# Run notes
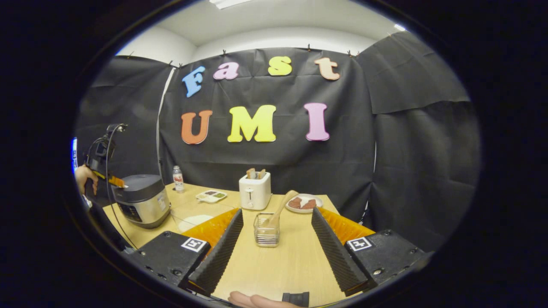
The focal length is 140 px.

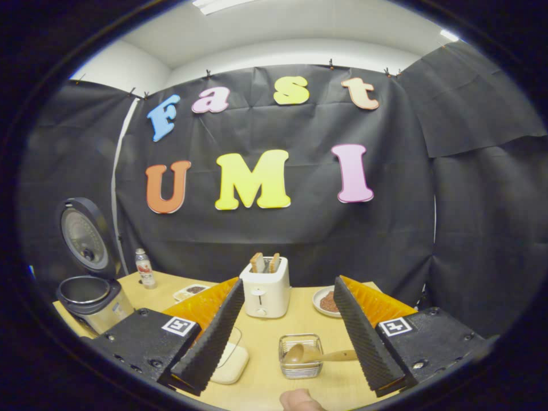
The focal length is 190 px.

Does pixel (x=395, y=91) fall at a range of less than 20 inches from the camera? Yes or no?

No.

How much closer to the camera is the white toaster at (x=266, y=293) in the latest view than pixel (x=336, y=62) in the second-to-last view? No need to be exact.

15 inches.

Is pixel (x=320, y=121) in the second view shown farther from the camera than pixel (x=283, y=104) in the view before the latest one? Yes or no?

No.

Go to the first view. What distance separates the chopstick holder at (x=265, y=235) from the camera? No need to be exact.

Roughly 14 inches.

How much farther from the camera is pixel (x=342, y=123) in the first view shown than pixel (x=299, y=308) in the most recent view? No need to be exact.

14 inches.

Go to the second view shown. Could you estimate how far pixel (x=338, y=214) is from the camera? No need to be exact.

Roughly 30 inches.

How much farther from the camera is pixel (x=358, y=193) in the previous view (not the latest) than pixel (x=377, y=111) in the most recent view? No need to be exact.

5 inches.

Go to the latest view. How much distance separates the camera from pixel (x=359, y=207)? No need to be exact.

Roughly 30 inches.

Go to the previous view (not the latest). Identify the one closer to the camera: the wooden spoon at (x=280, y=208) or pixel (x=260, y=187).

The wooden spoon at (x=280, y=208).

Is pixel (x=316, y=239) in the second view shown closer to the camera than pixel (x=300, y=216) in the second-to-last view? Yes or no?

No.

